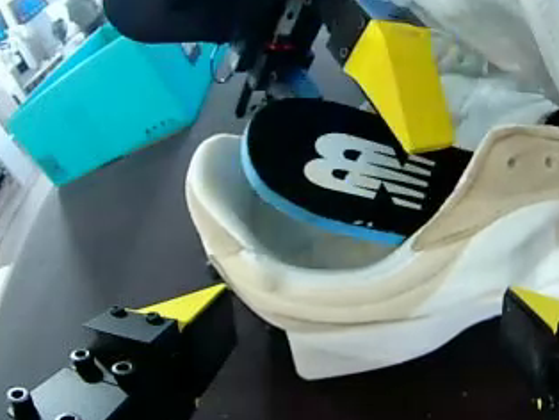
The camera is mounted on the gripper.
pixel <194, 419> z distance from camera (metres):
0.20
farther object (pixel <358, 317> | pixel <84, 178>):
pixel <84, 178>
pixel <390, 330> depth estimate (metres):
0.14
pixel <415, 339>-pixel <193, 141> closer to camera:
pixel <415, 339>
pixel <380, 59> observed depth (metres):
0.10
